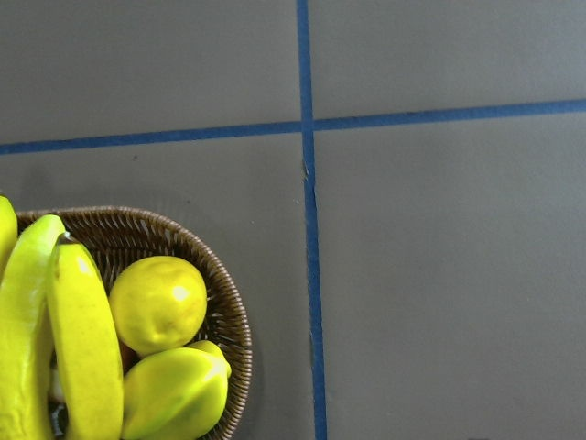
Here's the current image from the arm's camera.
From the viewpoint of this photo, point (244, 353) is 325 millimeters away.
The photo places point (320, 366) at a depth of 359 millimeters.
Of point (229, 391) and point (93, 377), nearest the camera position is point (93, 377).
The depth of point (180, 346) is 313 millimeters.
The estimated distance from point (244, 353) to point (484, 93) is 287 millimeters.
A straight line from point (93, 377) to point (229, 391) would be 102 millimeters long.
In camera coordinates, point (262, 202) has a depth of 371 millimeters.
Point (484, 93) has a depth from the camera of 352 millimeters.
